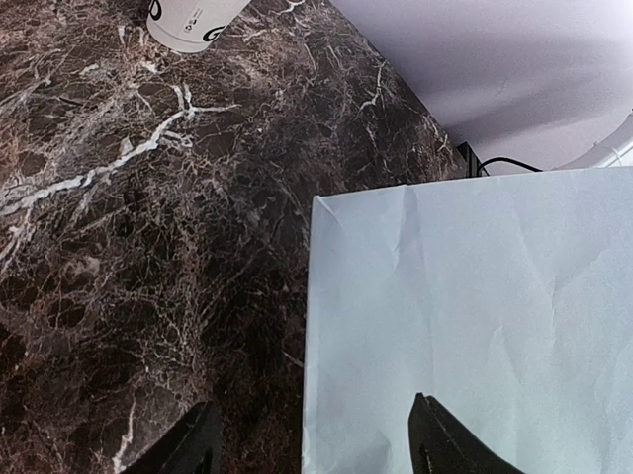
> I want to know how far the surface at 125,429 is from the camera. In inches, please. Answer in a sentence.
The depth is 5.2 inches.
> Need the farther of the surface at 202,19 and the surface at 111,237 from the camera. Answer in a sentence.
It's the surface at 202,19.
> How far from the camera would you say the surface at 431,162 is in inches? Answer in a sentence.
The depth is 17.8 inches.
> Camera distance of the surface at 245,374 in inches? Tell me briefly.
7.2 inches from the camera.
> As seen in the photo, which lies farther from the camera: the surface at 300,137 or the surface at 452,31? Tell me briefly.
The surface at 452,31, I'd say.
